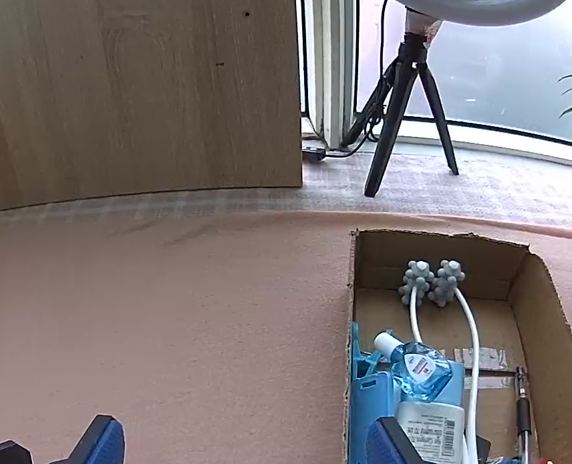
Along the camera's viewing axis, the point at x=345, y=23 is 0.47 m out.
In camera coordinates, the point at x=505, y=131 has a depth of 0.59 m.
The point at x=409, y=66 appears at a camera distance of 0.42 m.
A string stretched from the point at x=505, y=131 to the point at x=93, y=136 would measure 0.60 m.
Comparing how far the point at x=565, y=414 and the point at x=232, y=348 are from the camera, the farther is the point at x=232, y=348.
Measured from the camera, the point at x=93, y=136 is 0.46 m away.
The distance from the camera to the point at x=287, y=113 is 0.45 m.
